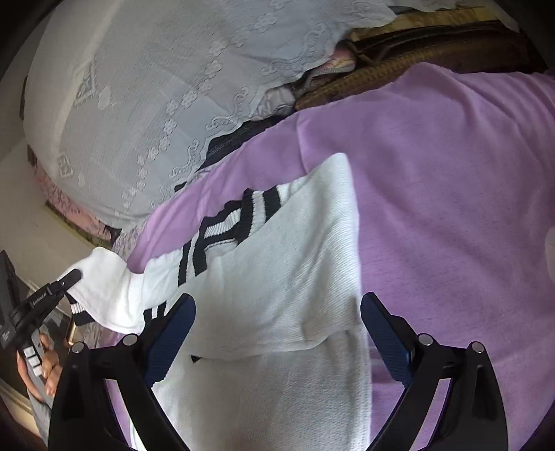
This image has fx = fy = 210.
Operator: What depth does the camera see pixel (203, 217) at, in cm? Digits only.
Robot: 35.8
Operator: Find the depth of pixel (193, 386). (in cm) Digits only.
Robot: 15.5
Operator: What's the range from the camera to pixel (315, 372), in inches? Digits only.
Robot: 4.3
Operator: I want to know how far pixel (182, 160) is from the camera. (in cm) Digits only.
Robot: 58.7
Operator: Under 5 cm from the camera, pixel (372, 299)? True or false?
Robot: false
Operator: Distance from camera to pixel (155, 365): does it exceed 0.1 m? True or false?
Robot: false
